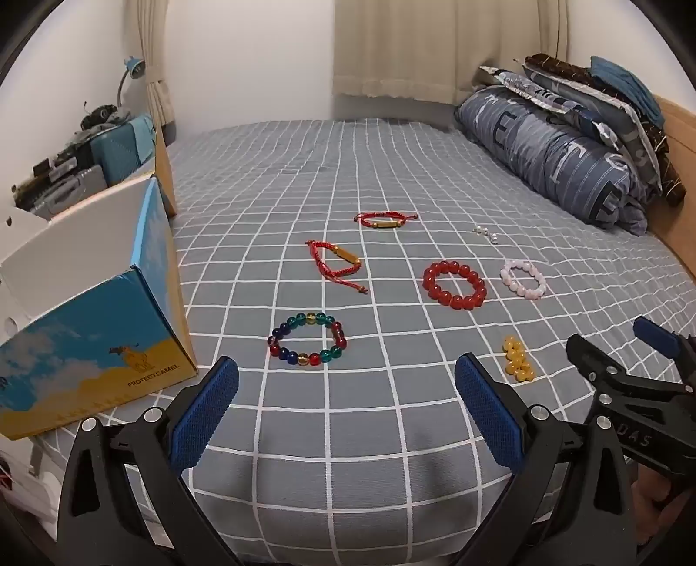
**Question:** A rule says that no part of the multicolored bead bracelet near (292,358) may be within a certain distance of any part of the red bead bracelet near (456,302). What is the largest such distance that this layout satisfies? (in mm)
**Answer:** 102mm

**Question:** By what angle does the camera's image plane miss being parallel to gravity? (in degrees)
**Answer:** 39°

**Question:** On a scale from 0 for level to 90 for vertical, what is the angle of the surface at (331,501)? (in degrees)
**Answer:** 0°

